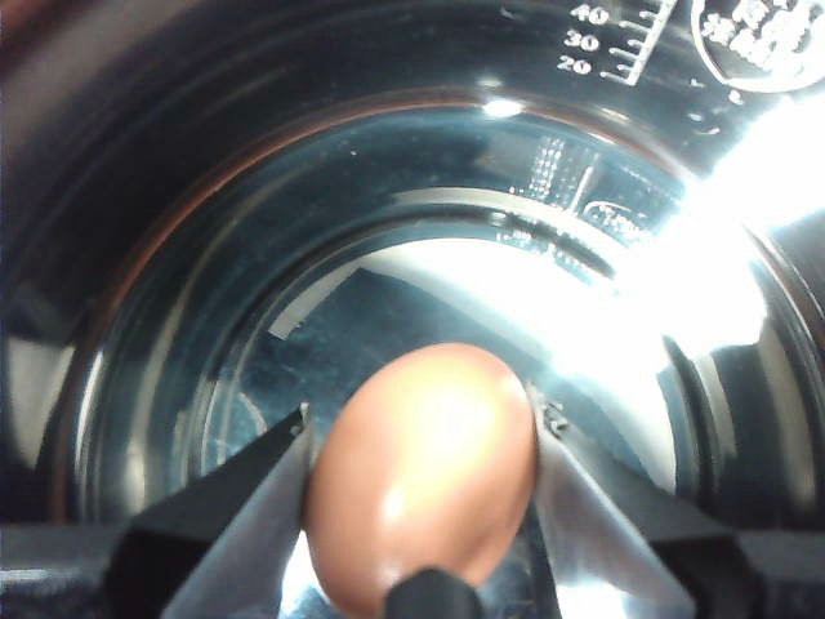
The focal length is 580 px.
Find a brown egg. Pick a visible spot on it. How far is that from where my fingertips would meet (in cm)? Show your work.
Where the fingertips would meet: at (422, 420), depth ≈ 13.4 cm
Brown egg: at (423, 477), depth ≈ 10.2 cm
Forward = object depth − fingertip depth = 10.2 − 13.4 = -3.2 cm
Right of the fingertips ≈ 0.0 cm
Down from the fingertips ≈ 0.4 cm
Total distance = √(forward² + right² + down²) = √((-3.2)² + 0.0² + 0.4²) = 3.2 cm
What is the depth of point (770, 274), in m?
0.144
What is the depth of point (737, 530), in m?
0.083
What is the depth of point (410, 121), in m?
0.151
